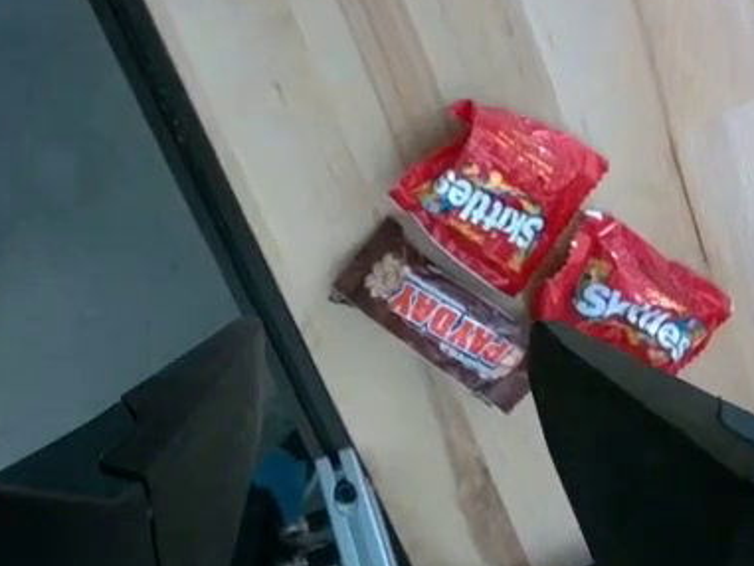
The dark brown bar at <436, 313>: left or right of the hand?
Right.

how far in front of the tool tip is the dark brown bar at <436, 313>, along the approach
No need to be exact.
6 in.

